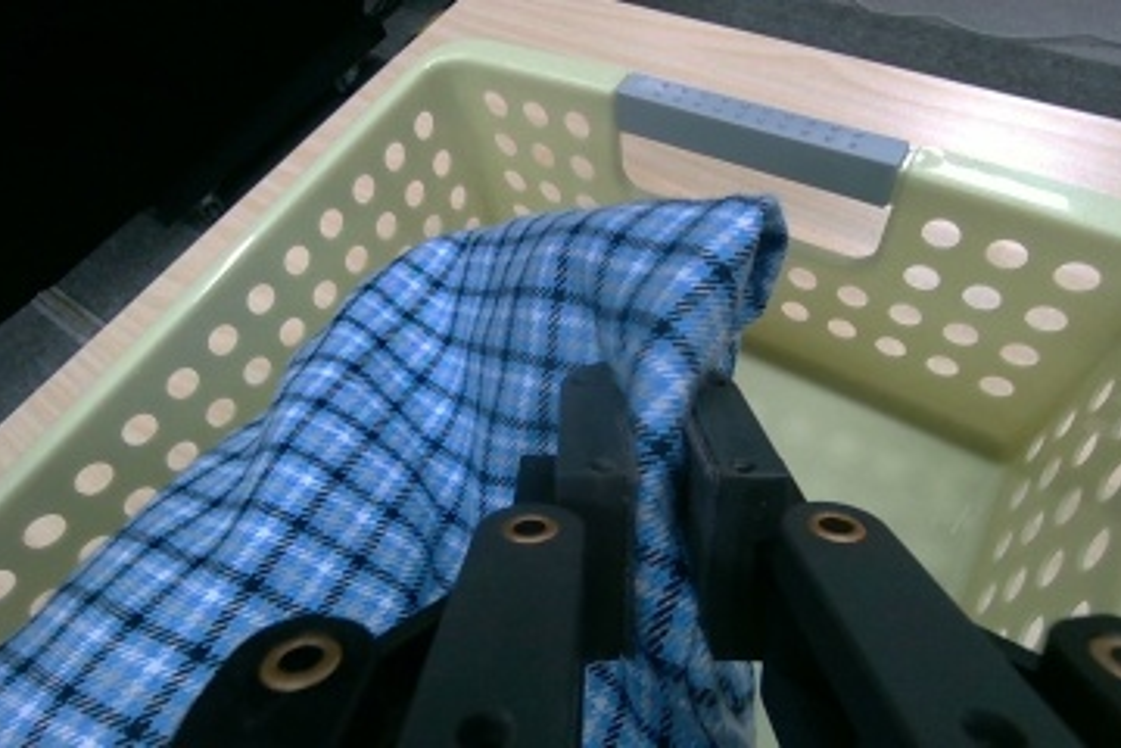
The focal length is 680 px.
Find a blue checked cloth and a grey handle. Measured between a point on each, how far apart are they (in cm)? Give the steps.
Blue checked cloth: at (316, 522), depth ≈ 9.7 cm
Grey handle: at (842, 160), depth ≈ 16.4 cm
Difference across the image ≈ 12.6 cm
Depth difference = 16.4 - 9.7 = 6.7 cm
Distance = √(difference across the image² + depth difference²) = √(12.6² + 6.7²) = 14.3 cm
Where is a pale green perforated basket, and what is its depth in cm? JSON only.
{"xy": [979, 366], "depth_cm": 18.7}
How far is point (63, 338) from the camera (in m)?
1.164
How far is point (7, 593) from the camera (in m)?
0.157
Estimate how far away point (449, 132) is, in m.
0.223
